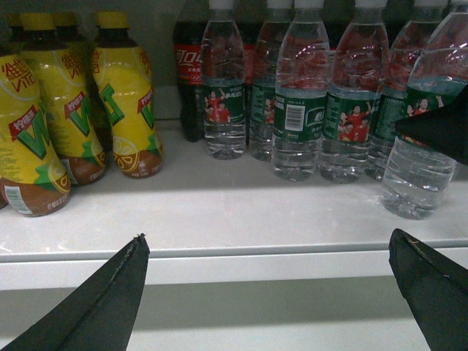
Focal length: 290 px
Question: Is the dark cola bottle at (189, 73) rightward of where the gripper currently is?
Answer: no

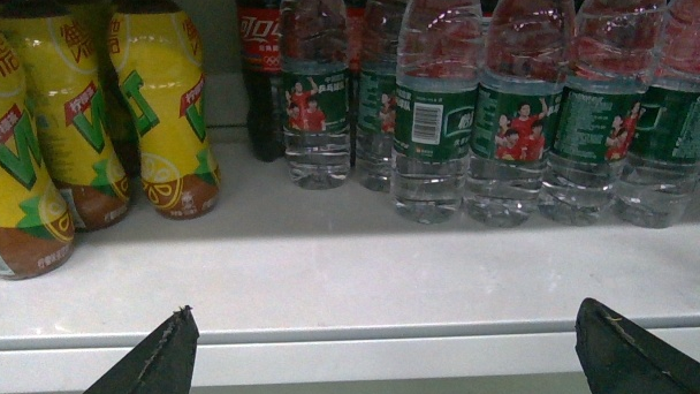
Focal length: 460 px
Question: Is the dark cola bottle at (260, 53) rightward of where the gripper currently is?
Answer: no

